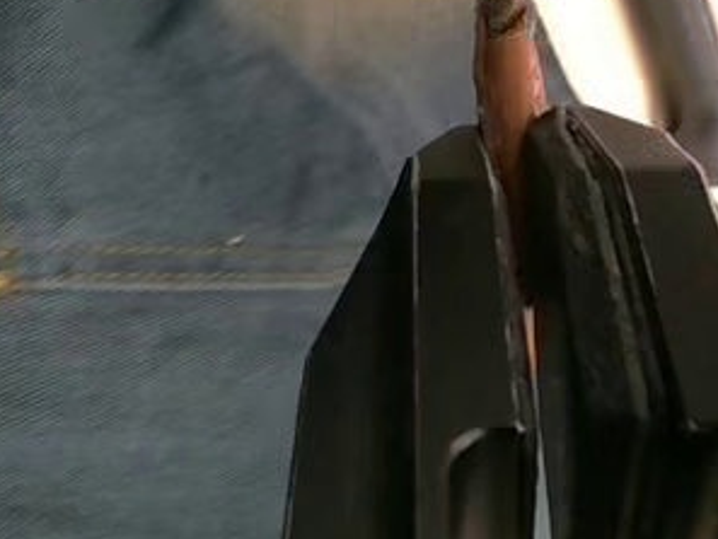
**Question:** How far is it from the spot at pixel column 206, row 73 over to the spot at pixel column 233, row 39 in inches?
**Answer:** About 0.6 inches

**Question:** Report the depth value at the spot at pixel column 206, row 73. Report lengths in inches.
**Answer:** About 9.8 inches

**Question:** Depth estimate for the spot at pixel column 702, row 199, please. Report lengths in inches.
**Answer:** About 2.7 inches

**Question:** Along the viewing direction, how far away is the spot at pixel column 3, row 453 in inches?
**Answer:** About 8.3 inches

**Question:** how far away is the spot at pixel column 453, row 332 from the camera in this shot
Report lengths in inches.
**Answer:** About 2.5 inches

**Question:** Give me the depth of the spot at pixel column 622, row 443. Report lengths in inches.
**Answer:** About 2.4 inches

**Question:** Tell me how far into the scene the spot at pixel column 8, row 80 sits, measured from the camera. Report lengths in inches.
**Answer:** About 7.9 inches

